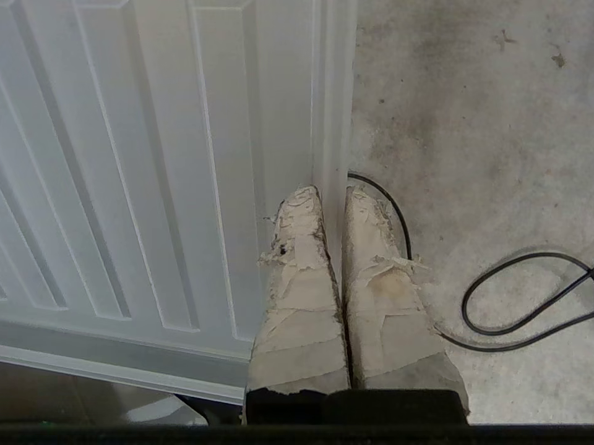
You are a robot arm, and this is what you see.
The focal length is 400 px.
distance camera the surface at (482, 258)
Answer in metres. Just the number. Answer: 0.573
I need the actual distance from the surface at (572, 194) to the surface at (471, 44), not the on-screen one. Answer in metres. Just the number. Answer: 0.259
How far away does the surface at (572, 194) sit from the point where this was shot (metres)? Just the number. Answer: 0.568
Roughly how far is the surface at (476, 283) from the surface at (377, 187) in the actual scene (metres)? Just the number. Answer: 0.198
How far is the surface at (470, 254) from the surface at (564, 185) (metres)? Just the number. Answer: 0.167
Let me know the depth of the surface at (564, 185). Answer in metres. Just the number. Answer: 0.568
